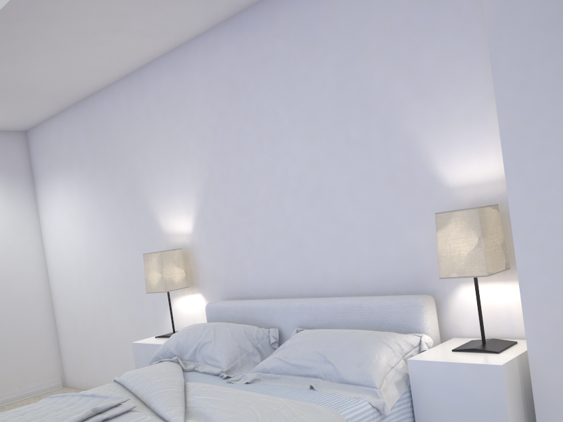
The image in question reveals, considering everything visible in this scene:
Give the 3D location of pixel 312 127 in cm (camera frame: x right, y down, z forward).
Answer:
(17, -44, 321)

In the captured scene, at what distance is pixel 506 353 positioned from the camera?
90.0 inches

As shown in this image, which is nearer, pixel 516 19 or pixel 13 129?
pixel 516 19

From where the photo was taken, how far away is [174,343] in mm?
3374

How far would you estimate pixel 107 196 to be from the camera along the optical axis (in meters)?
4.74

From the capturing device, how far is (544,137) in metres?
2.10

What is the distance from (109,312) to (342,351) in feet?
9.53

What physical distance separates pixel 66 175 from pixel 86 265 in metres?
0.82

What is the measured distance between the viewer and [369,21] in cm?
292

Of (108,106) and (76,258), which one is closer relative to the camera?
(108,106)

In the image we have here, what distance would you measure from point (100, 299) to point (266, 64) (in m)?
2.66

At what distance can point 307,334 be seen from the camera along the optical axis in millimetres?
2812

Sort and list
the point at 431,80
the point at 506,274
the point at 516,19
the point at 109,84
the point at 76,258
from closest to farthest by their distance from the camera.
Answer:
the point at 516,19
the point at 506,274
the point at 431,80
the point at 109,84
the point at 76,258

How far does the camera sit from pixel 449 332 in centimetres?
272

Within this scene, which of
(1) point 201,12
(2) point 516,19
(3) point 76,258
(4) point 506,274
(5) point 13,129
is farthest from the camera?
(5) point 13,129

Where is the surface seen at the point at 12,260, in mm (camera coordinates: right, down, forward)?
(-2506, 457, 5419)

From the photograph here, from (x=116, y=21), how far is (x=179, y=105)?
0.75 metres

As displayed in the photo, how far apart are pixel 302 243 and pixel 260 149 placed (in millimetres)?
622

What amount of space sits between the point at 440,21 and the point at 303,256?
1391mm

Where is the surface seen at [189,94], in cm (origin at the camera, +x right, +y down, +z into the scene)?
(-60, -76, 391)

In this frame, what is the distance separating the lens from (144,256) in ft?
13.0

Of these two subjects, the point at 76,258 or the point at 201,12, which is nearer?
the point at 201,12

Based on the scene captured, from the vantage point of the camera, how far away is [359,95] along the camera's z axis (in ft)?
9.80
